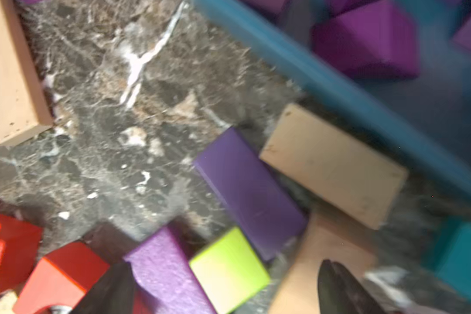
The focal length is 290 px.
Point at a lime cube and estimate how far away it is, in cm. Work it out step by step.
Location: (227, 270)
Endpoints: (203, 289), (256, 254)
Apparent size = √((256 − 203)² + (289 − 254)²) = 64 px
Actual size ≈ 3.1 cm
Distance from the camera = focal length × actual size / apparent size = 290 × 3.1 / 64 = 14.0 cm
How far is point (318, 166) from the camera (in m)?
0.137
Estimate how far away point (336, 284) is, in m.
0.082
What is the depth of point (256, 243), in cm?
14.9
